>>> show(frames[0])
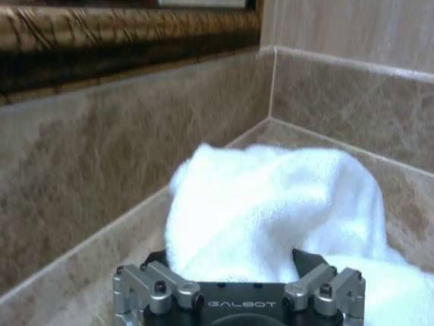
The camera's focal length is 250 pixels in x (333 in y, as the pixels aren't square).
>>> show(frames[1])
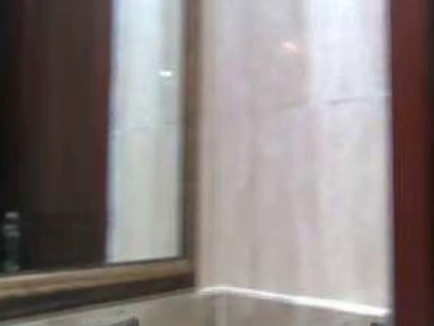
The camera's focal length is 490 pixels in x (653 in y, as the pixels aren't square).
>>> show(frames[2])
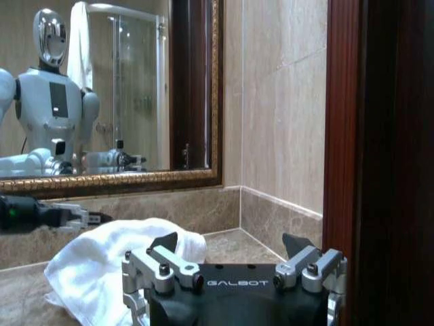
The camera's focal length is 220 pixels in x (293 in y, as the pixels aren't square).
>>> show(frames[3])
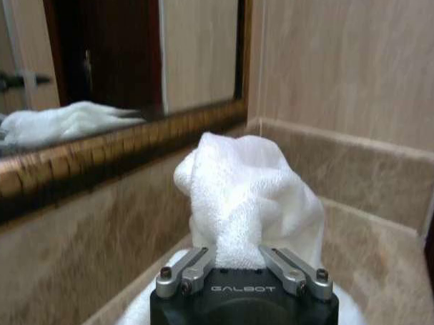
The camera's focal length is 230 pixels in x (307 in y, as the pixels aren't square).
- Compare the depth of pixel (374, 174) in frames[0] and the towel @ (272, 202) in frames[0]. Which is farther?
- pixel (374, 174) in frames[0]
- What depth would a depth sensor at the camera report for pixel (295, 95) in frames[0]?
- 50.6 cm
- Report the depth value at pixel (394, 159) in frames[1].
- 77.1 cm
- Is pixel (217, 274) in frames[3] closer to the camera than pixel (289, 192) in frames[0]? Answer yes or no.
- yes
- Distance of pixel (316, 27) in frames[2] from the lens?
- 50.1 cm
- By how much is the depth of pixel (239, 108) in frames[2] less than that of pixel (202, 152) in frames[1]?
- 20.9 cm
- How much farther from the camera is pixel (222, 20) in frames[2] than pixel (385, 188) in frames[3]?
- 28.4 cm
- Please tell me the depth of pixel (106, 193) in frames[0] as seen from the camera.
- 24.7 cm
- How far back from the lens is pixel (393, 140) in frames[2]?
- 42.9 cm
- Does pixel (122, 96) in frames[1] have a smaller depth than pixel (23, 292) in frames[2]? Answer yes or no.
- no
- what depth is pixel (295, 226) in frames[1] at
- 89.8 cm
